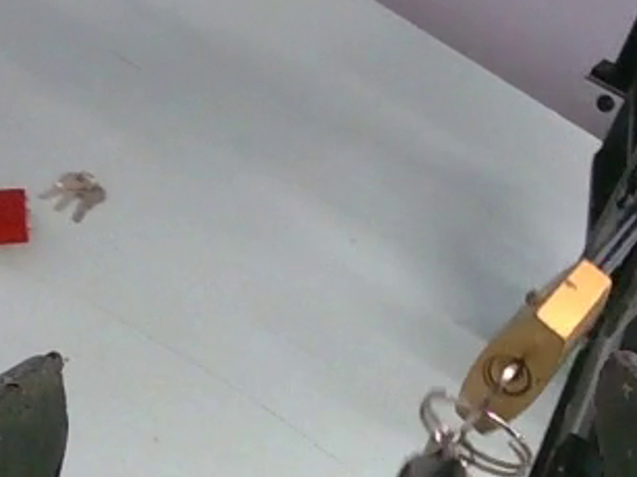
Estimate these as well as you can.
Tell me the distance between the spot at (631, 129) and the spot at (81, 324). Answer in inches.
approx. 13.8 inches
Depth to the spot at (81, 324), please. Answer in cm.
approx. 51.0 centimetres
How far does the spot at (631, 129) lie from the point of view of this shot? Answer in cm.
approx. 25.0 centimetres
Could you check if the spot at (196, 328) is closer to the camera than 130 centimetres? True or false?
true
